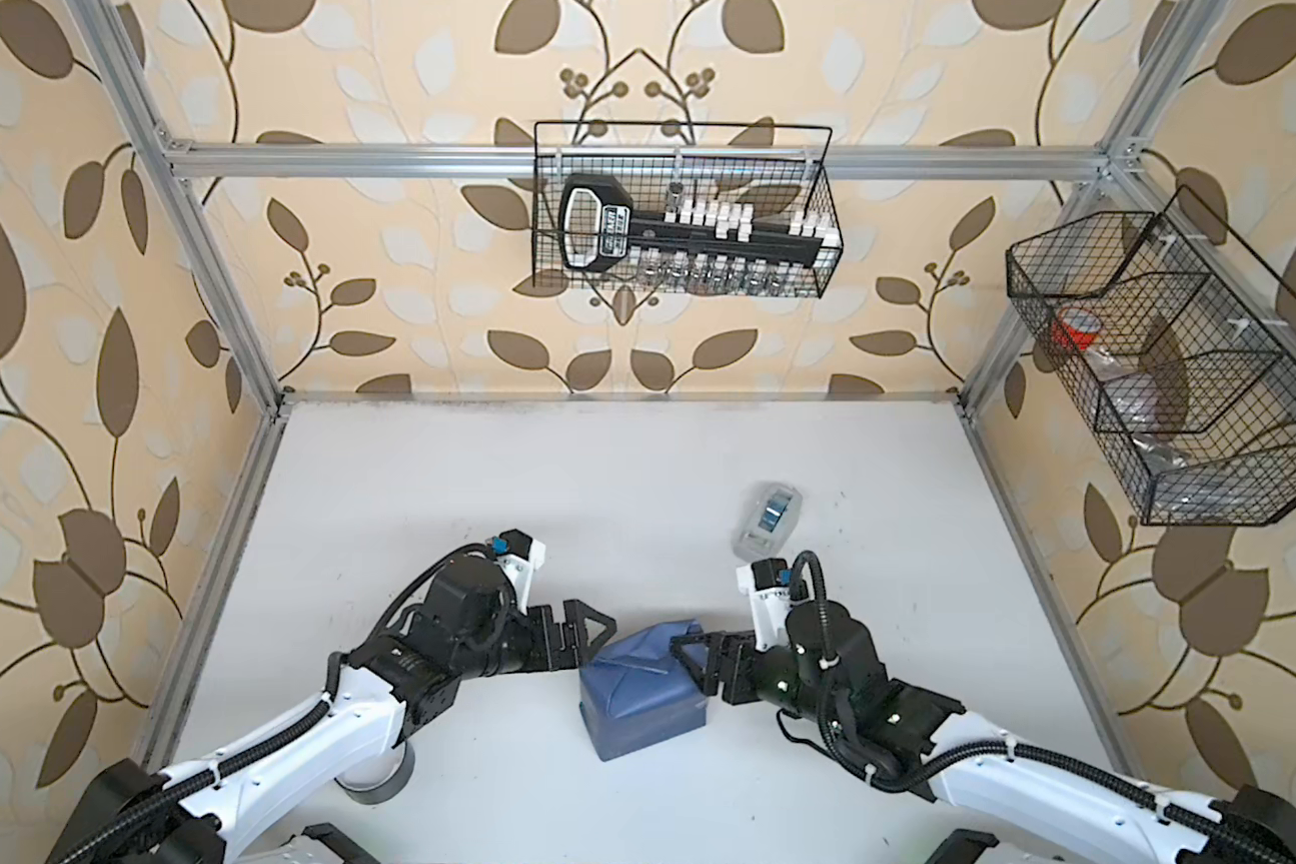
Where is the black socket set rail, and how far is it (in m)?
(691, 239), 0.855 m
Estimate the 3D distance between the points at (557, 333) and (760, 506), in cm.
41.3
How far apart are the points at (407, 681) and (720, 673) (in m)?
0.315
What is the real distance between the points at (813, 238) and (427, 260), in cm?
53.2
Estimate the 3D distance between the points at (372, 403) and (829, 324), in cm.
74.5
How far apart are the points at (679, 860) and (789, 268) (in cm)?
67.8
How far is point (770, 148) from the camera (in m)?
0.929
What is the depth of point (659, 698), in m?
0.776
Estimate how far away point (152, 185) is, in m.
0.942
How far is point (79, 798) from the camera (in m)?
0.437
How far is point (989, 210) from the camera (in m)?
1.001
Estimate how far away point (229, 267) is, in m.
1.078
